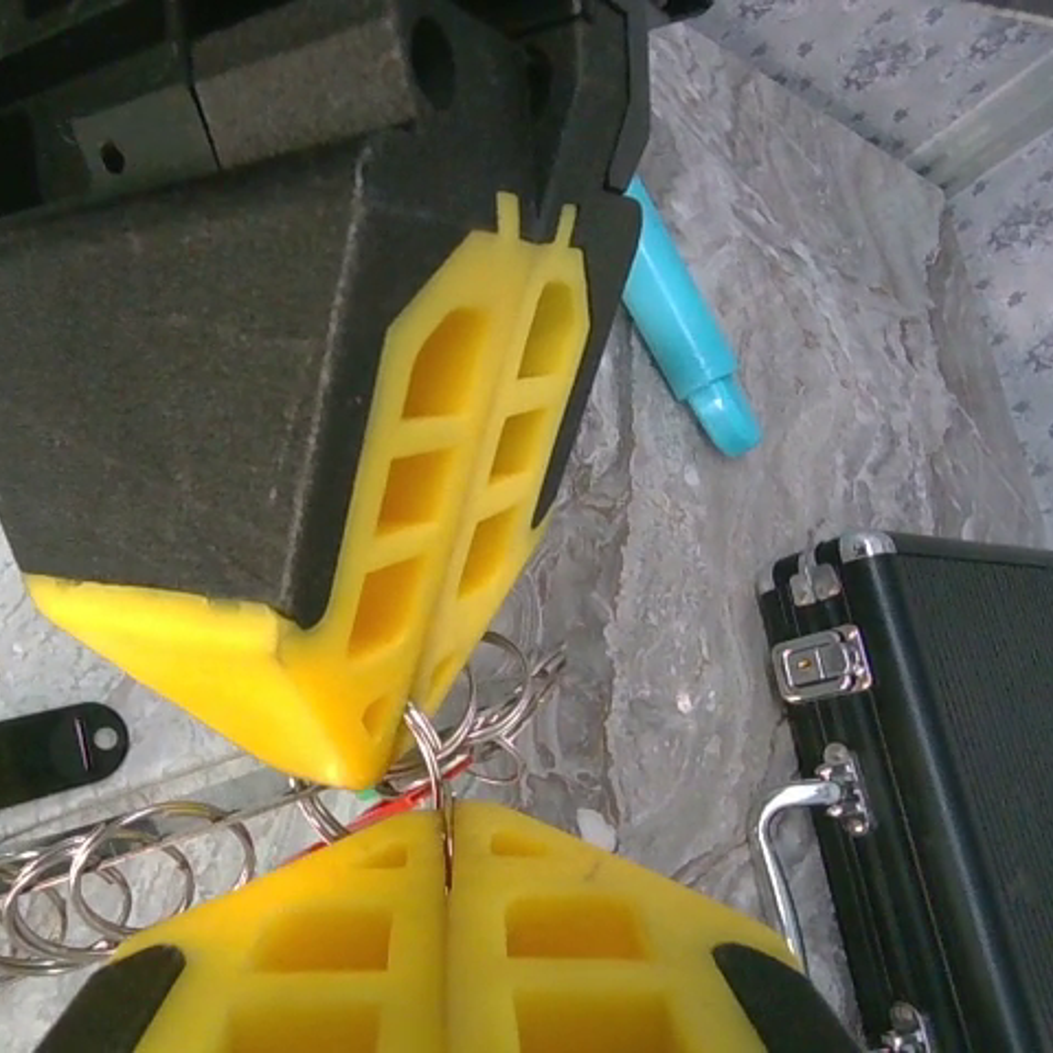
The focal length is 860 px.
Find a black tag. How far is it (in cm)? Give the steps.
Location: (27, 757)
Edge pixels: (19, 718), (38, 797)
Apparent size = sqrt((38 - 19)**2 + (797 - 718)**2) = 81 px
Actual size ~ 2.1 cm
Distance = focal length * actual size / apparent size = 860 * 2.1 / 81 = 22.3 cm
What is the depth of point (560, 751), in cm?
31.1
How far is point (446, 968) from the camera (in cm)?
6.3
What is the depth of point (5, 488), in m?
0.083
